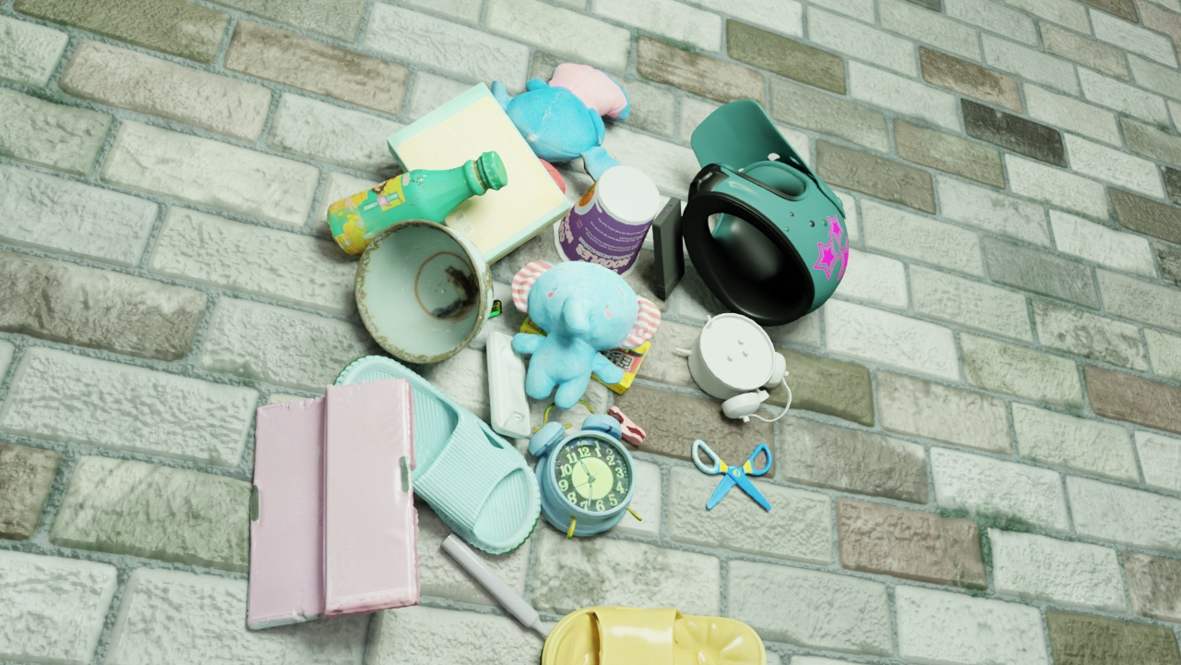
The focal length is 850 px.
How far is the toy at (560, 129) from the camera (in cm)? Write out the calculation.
Endpoints: (497, 102), (629, 103)
Physical size ≈ 18.0 cm
Apparent size = √((629 − 497)² + (103 − 102)²) = 132 px
Depth = focal length × physical size / apparent size = 850 × 18.0 / 132 = 115.9 cm
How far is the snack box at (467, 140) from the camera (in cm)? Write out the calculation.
Endpoints: (434, 110), (528, 241)
Physical size ≈ 19.8 cm
Apparent size = √((528 − 434)² + (241 − 110)²) = 161 px
Depth = focal length × physical size / apparent size = 850 × 19.8 / 161 = 104.5 cm
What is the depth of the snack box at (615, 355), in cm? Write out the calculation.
Endpoints: (519, 330), (646, 355)
Physical size ≈ 16.2 cm
Apparent size = √((646 − 519)² + (355 − 330)²) = 129 px
Depth = focal length × physical size / apparent size = 850 × 16.2 / 129 = 106.7 cm
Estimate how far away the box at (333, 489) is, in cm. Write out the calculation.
Endpoints: (329, 385), (329, 617)
Physical size ≈ 23.1 cm
Apparent size = 617 − 385 = 232 px
Depth = focal length × physical size / apparent size = 850 × 23.1 / 232 = 84.6 cm
